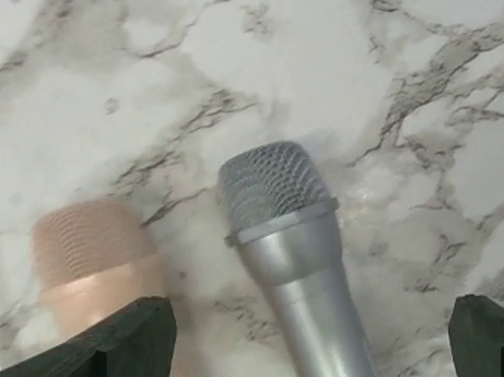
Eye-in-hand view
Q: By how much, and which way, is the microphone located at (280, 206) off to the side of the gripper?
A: left 0.015 metres
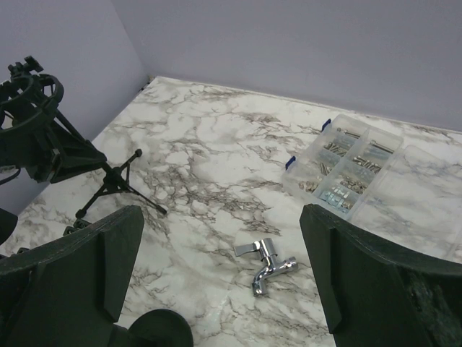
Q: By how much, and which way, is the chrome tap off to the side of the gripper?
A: right 0.069 metres
